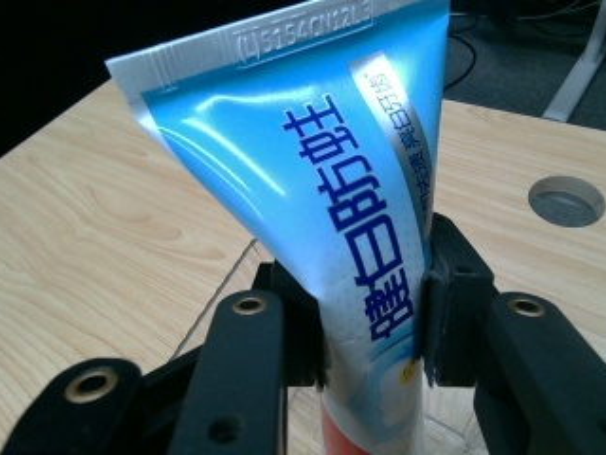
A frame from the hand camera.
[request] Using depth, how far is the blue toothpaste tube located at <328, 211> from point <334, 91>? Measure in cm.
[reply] 2.3
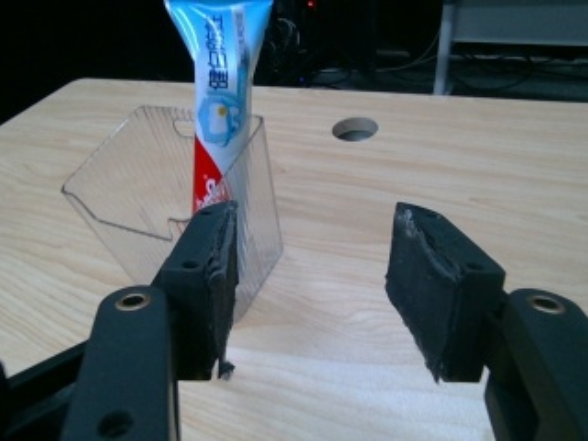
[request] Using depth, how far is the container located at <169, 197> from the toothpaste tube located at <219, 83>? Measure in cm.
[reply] 14.6
